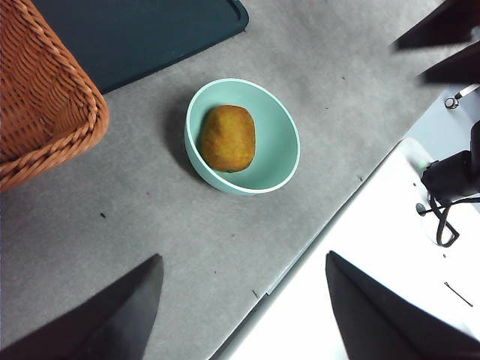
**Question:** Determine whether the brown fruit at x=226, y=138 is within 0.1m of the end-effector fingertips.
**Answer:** Nope

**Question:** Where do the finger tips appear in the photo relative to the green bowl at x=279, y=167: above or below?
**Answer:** The finger tips appear below the green bowl at x=279, y=167 in the photo.

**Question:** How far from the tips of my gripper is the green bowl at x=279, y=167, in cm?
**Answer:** About 24cm.

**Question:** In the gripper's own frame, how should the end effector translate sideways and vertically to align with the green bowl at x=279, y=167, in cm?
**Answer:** In the tool frame, pointing the fingers straight at the green bowl at x=279, y=167 calls for a shift of 3cm to the right and 4cm down.

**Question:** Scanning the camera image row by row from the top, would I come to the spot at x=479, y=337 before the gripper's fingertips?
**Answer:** Nope.

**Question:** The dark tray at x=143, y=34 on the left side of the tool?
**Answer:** Yep

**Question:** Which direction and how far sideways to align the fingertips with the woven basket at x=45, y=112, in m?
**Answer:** Roughly 0.17m to the left for the woven basket at x=45, y=112.

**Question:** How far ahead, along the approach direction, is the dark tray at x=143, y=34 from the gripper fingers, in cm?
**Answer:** Roughly 30cm ahead of the tips.

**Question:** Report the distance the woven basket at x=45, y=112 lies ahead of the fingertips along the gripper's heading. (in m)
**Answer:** Estimated 0.18m.

